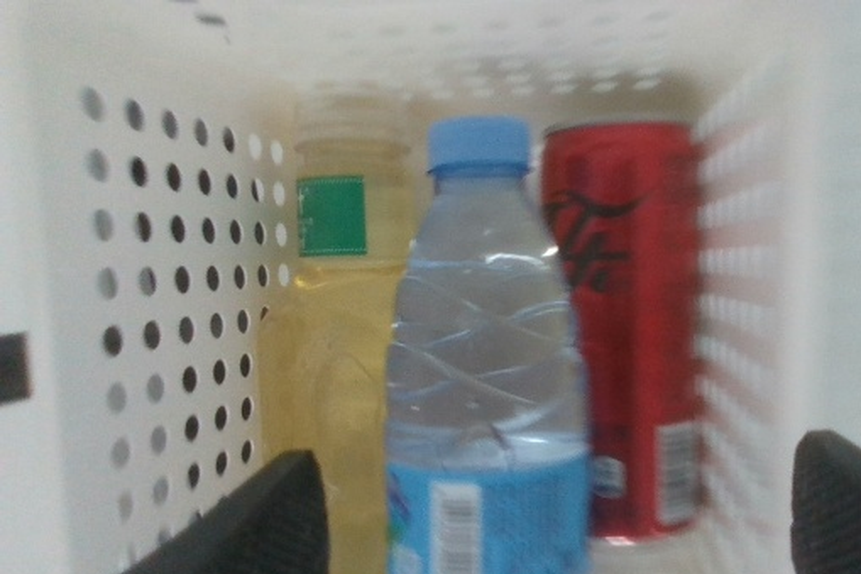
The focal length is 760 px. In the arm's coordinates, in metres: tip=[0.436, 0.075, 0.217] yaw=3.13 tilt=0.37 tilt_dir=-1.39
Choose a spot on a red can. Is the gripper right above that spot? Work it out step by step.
Red can: pixel (625, 322)
Going straight down, the gripper lands at: (584, 410)
Error right in the picture ≈ 0.013 m
Error up in the picture ≈ 0.024 m
Picture right, in the arm's axes = (cos(yaw), sin(yaw)) = (cos(3.13), sin(3.13)) = (-1.000, 0.012)
Picture up, in the arm's axes = (-sin(yaw), cos(yaw)) = (-0.012, -1.000)
Move = error right · picture right + error up · picture up = 0.013 · (-1.000, 0.012) + 0.024 · (-0.012, -1.000) = (-0.013, -0.024) m
Target = tip + move = (0.436, 0.075) + (-0.013, -0.024) = (0.423, 0.051) m
Distance to move = √((-0.013)² + (-0.024)²) = 0.027 m
Lined up (within 0.02 m)? 0.027 ≥ 0.02, so no
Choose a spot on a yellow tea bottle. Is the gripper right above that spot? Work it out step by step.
Yellow tea bottle: pixel (347, 339)
Going straight down, the gripper lands at: (584, 410)
Error right in the picture ≈ -0.086 m
Error up in the picture ≈ 0.020 m
Picture right, in the arm's axes = (cos(yaw), sin(yaw)) = (cos(3.13), sin(3.13)) = (-1.000, 0.012)
Picture up, in the arm's axes = (-sin(yaw), cos(yaw)) = (-0.012, -1.000)
Move = error right · picture right + error up · picture up = -0.086 · (-1.000, 0.012) + 0.020 · (-0.012, -1.000) = (0.086, -0.021) m
Target = tip + move = (0.436, 0.075) + (0.086, -0.021) = (0.522, 0.054) m
Distance to move = √(0.086² + (-0.021)²) = 0.089 m
Lined up (within 0.02 m)? 0.089 ≥ 0.02, so no
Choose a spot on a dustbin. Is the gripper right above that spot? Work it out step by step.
Dustbin: pixel (170, 305)
Going straight down, the gripper lands at: (584, 410)
Error right in the picture ≈ -0.125 m
Error up in the picture ≈ 0.035 m
Picture right, in the arm's axes = (cos(yaw), sin(yaw)) = (cos(3.13), sin(3.13)) = (-1.000, 0.012)
Picture up, in the arm's axes = (-sin(yaw), cos(yaw)) = (-0.012, -1.000)
Move = error right · picture right + error up · picture up = -0.125 · (-1.000, 0.012) + 0.035 · (-0.012, -1.000) = (0.125, -0.037) m
Target = tip + move = (0.436, 0.075) + (0.125, -0.037) = (0.561, 0.038) m
Distance to move = √(0.125² + (-0.037)²) = 0.130 m
Lined up (within 0.02 m)? 0.130 ≥ 0.02, so no
